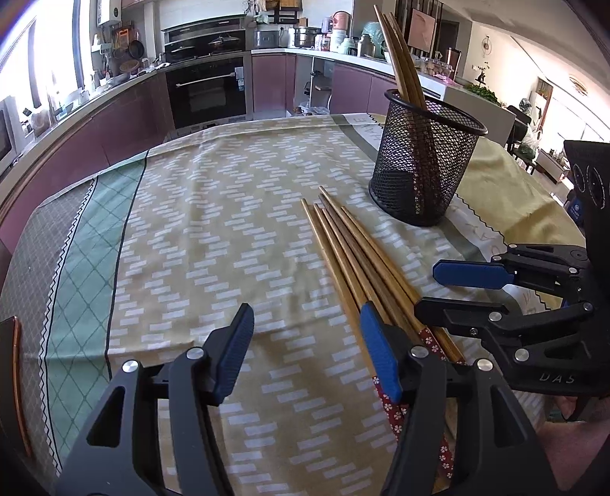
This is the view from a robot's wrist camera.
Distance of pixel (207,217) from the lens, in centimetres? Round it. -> 18 cm
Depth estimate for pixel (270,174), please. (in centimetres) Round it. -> 22 cm
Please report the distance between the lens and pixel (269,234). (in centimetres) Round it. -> 17 cm
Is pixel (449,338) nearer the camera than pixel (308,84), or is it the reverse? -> pixel (449,338)
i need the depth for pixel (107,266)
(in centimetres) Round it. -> 14 cm
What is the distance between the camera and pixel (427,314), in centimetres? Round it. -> 11 cm
